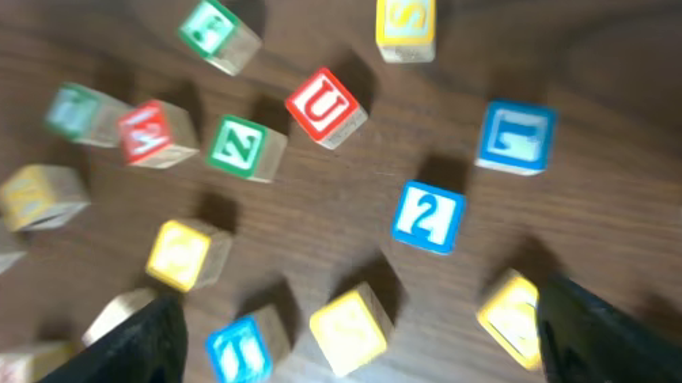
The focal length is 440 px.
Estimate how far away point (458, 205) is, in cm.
21.2
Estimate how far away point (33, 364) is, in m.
0.261
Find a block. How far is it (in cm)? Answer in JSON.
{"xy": [322, 106], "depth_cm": 23.4}
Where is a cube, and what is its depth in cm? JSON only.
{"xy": [349, 325], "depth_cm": 21.8}
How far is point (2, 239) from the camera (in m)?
0.293
